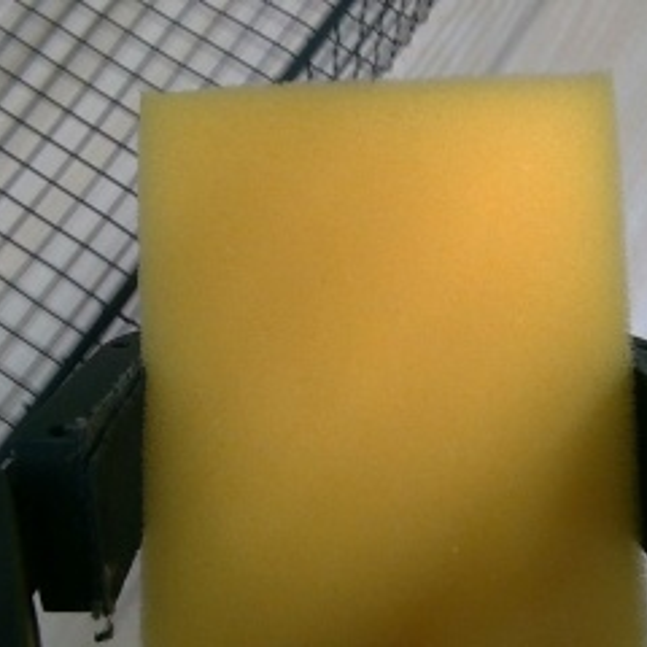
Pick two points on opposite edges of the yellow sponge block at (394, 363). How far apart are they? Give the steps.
Real size ≈ 6.7 cm
Edges: (147, 366), (627, 362)
Size in the image = √((627 - 147)² + (366 - 362)²) = 480 px
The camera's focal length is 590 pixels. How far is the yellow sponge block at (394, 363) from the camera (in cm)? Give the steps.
Depth = focal length × real size / size in the image = 590 × 6.7 / 480 = 8.2 cm
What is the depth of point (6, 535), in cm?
5.7
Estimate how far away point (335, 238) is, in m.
0.080
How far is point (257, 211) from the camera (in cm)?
8.1
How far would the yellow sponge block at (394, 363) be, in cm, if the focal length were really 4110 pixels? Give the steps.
Depth = focal length × real size / size in the image = 4110 × 6.7 / 480 = 57.4 cm
